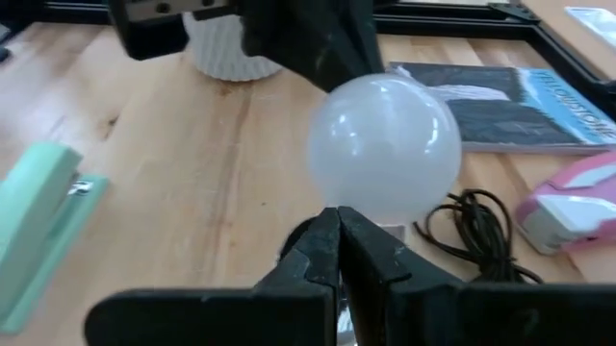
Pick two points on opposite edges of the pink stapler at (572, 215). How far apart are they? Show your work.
True span ≈ 6.0 cm
Opposite edges: (562, 171), (580, 246)
Apparent span = √((580 - 562)² + (246 - 171)²) = 77 px
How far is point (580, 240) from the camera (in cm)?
22.0
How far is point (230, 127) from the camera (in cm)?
30.8
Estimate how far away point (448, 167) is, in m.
0.127
